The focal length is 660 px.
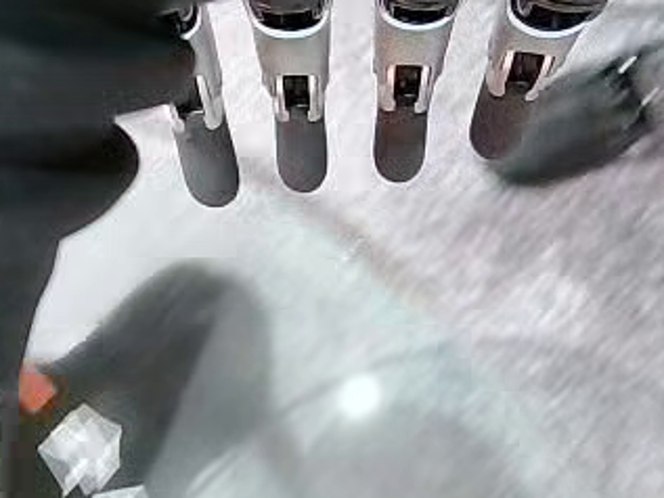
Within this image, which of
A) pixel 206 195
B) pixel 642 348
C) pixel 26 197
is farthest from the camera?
pixel 642 348

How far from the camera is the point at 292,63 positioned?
135mm

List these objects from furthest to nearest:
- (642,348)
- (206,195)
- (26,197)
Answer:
(642,348)
(206,195)
(26,197)

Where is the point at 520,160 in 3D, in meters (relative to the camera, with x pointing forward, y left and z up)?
(0.530, -0.148, 0.068)

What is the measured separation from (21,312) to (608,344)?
1.813 ft

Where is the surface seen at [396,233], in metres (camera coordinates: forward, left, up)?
(0.585, -0.057, 0.013)

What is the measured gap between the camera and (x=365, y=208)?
591 millimetres

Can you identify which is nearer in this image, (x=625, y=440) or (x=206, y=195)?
(x=206, y=195)

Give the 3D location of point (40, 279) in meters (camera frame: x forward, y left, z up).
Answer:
(0.059, 0.025, -0.003)

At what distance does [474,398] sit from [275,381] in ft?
0.611

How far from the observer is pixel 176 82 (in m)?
0.066

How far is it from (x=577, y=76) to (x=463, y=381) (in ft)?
0.861

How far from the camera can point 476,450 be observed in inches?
22.69

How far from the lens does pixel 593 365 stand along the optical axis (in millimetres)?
546

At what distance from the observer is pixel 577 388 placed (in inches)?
21.67

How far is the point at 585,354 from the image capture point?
1.796 ft

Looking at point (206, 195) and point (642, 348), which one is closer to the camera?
point (206, 195)

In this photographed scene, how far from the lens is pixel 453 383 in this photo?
578mm

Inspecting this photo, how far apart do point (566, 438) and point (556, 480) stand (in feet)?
0.131

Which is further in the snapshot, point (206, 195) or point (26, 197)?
point (206, 195)

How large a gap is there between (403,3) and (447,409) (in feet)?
1.697

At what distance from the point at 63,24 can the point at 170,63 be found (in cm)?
1.4

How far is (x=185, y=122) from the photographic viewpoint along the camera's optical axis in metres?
0.124
